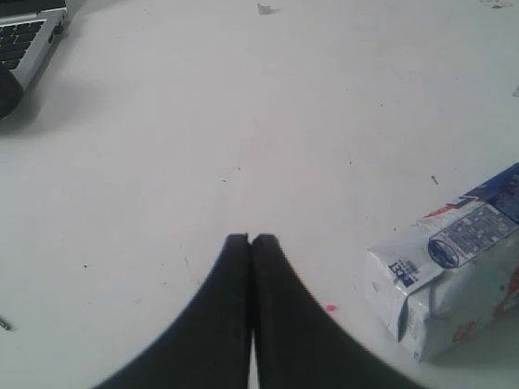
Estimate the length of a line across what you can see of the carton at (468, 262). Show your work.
Actual size ≈ 5.4 cm
Edges: (437, 210), (499, 314)
Apparent size = sqrt((499 - 437)^2 + (314 - 210)^2) = 121 px
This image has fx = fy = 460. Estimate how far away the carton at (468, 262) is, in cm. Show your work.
Depth = focal length * actual size / apparent size = 460 * 5.4 / 121 = 20.5 cm
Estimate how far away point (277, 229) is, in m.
0.285
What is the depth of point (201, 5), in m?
0.571
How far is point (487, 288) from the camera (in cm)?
19.7
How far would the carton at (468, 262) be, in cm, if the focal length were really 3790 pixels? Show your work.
Depth = focal length * actual size / apparent size = 3790 * 5.4 / 121 = 169.1 cm
